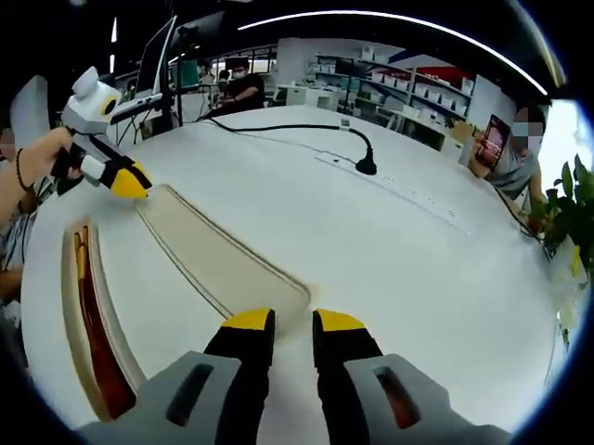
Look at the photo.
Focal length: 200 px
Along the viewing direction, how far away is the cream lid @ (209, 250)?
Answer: 0.5 feet
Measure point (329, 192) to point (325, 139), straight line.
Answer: 0.8 feet
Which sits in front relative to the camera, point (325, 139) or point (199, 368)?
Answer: point (199, 368)
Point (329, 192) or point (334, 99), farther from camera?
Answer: point (334, 99)
